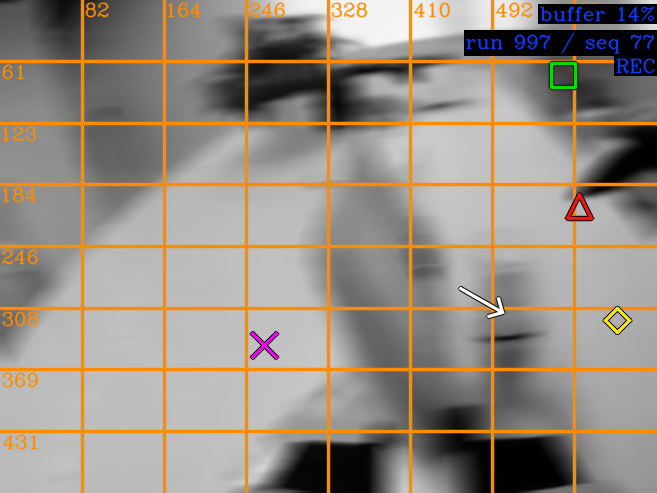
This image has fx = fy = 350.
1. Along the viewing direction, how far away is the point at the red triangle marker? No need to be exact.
about 317mm
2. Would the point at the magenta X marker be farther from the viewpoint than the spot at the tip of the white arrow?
yes
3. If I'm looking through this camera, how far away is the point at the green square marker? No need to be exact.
about 1442mm
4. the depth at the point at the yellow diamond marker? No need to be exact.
about 191mm
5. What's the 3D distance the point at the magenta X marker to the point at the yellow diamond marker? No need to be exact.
about 300mm
